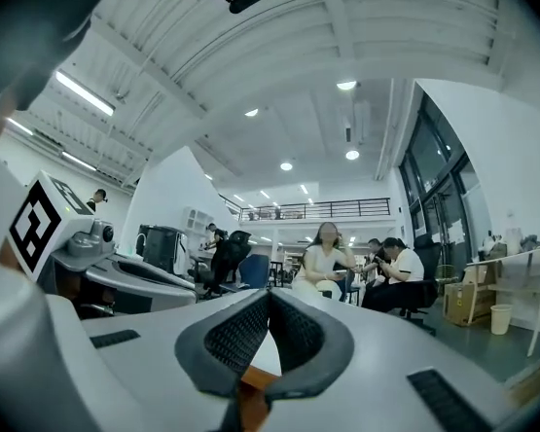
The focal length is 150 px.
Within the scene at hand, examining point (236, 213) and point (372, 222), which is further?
point (236, 213)

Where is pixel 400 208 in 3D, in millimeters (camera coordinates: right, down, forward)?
(4620, -236, 4122)

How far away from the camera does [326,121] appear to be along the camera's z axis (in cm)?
407.0

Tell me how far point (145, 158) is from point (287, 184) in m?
5.98

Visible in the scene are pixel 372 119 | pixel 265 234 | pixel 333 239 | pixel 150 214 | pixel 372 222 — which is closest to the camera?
pixel 333 239

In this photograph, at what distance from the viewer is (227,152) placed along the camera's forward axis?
6.27 m

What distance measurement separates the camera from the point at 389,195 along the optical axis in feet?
16.31

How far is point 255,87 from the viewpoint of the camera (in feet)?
4.07

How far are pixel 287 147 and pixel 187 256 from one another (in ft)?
17.03

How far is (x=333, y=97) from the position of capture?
10.722 ft

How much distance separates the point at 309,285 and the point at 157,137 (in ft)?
10.65

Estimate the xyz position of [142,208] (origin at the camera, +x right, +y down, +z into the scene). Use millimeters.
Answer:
(-2554, -133, 2389)

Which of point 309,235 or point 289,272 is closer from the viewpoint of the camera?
point 289,272

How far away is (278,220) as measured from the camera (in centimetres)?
675.0

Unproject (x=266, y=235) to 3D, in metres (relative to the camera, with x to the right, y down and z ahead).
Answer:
(-0.194, 0.989, 7.171)

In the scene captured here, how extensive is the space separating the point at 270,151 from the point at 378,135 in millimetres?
4178

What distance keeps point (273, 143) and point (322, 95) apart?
8.529ft

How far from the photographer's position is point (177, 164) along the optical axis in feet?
10.83

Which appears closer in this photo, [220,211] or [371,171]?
[220,211]

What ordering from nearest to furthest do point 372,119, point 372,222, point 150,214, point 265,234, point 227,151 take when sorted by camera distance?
point 150,214 < point 372,119 < point 372,222 < point 227,151 < point 265,234

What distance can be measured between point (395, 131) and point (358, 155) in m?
1.68

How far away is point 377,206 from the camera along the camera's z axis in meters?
5.19

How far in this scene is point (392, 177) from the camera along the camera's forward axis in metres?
4.56
